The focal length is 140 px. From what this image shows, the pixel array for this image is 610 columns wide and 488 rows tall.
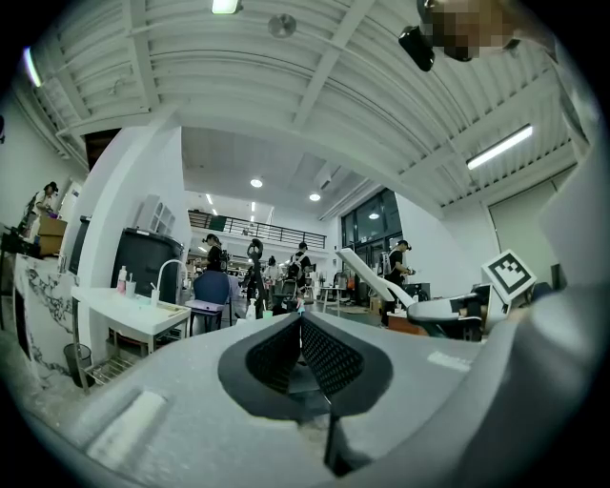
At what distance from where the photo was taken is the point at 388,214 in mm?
4738

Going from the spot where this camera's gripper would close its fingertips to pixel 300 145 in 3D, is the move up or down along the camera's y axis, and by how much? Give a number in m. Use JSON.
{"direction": "up", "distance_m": 1.223}

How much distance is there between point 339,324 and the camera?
8.2 cm

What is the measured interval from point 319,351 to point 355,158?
2.09 metres

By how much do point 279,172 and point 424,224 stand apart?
17.377ft

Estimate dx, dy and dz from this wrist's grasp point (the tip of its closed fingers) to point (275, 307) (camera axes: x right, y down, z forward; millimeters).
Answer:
(-259, 575, 1198)

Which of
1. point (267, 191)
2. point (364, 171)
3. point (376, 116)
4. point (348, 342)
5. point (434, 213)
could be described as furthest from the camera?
point (267, 191)

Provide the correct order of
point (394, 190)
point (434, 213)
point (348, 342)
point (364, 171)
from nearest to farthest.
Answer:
point (348, 342)
point (364, 171)
point (394, 190)
point (434, 213)

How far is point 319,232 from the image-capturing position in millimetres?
6998

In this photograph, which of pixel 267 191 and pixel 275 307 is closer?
pixel 275 307

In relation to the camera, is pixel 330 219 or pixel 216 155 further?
pixel 330 219

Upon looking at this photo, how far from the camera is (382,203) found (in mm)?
5043

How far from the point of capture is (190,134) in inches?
136.55

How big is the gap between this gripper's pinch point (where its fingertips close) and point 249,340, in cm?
5.8

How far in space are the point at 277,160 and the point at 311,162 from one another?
1.25m

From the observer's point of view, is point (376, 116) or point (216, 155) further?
point (216, 155)

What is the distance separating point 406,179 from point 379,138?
3.265 ft

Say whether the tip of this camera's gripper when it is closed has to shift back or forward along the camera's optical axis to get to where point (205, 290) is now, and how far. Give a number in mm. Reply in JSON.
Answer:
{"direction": "forward", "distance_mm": 1261}

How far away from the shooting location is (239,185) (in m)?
6.00

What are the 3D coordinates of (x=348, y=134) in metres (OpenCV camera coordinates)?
(0.598, -1.388, 1.553)

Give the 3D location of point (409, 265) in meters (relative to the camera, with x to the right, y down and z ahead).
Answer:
(2.988, 0.643, 3.440)

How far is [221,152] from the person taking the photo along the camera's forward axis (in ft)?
14.35

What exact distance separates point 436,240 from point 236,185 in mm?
7515

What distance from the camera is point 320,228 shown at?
703.9 centimetres

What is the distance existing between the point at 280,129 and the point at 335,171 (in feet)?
14.13

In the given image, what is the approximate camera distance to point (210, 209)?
5.83 metres

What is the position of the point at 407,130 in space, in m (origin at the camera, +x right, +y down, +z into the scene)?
(1.339, -1.429, 1.301)
